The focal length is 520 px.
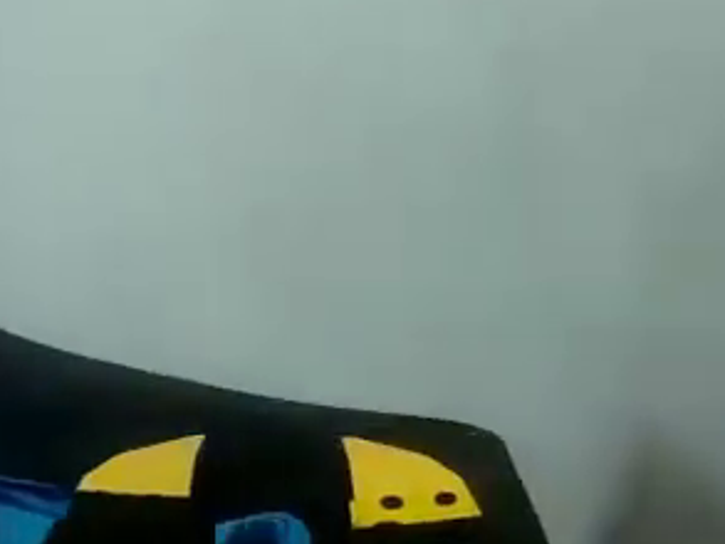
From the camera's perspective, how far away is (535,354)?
604 millimetres

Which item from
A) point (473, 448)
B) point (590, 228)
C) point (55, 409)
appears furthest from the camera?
point (590, 228)

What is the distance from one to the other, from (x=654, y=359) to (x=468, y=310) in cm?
26.1

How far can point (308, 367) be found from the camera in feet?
2.060

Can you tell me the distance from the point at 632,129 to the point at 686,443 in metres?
0.422

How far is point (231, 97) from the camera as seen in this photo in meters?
0.610

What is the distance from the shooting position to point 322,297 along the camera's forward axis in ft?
2.034

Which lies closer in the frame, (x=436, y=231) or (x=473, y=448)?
(x=473, y=448)

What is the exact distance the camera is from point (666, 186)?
1.873ft

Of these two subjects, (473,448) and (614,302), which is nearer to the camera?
(473,448)

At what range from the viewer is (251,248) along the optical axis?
2.042ft

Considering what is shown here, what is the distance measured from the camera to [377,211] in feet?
1.989

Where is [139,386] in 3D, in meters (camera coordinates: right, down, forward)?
(-0.256, 0.142, 0.569)

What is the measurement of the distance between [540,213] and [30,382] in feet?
2.018

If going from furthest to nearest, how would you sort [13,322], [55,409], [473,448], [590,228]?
1. [13,322]
2. [590,228]
3. [473,448]
4. [55,409]

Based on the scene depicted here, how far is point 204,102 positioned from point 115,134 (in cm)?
13.6

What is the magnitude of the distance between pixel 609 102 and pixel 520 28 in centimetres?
14.3

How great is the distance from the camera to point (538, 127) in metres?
0.582

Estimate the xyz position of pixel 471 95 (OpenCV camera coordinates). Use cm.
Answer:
(13.3, -20.4, 58.6)

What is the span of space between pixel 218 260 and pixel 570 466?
522mm

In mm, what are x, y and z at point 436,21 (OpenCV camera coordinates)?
(98, -299, 581)

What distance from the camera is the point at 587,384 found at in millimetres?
601

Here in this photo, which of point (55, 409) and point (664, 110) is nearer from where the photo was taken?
point (55, 409)
